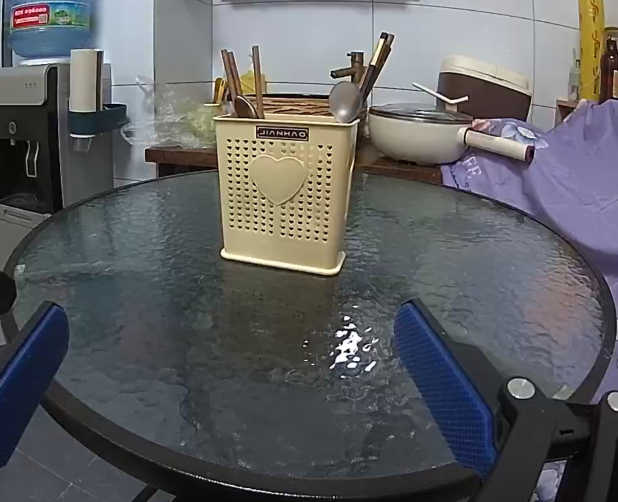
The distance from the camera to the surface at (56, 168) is 90.7 centimeters.
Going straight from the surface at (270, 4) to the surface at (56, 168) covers 92.7 centimeters.
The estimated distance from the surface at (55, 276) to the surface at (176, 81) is 96.9 centimeters.
